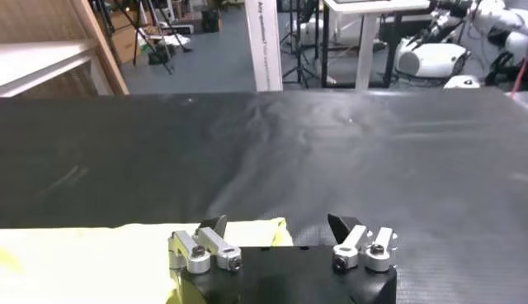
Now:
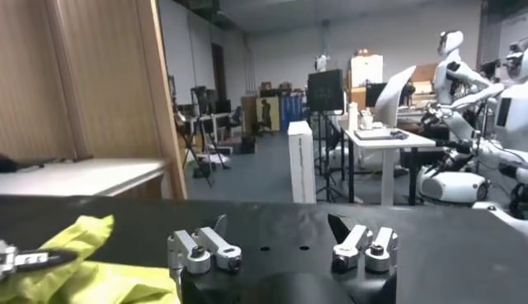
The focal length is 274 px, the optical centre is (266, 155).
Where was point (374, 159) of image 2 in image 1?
[350, 33]
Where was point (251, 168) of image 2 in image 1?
[215, 50]
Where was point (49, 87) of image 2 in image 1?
out of view
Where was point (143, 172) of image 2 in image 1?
[59, 59]
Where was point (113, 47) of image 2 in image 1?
out of view
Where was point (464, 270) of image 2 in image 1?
[469, 181]
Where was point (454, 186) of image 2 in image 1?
[433, 59]
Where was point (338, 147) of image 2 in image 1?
[312, 19]
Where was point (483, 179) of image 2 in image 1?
[463, 51]
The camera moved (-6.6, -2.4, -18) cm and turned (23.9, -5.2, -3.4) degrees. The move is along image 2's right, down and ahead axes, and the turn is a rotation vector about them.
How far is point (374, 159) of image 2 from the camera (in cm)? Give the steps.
Match in image 1: (350, 33)
Lens distortion: small
Without the rotation = (350, 33) rotated by (-23.9, 5.2, 3.4) degrees = (373, 158)
Shift in x = 373 - 374 = -1 px, too small to triangulate
Depth by eye ≈ 361.1 cm
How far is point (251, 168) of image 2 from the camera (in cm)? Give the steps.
Match in image 1: (215, 50)
Lens distortion: small
Without the rotation = (215, 50) rotated by (-23.9, 5.2, 3.4) degrees = (246, 168)
Shift in x = 246 - 251 = -5 px, too small to triangulate
Depth by eye ≈ 413.6 cm
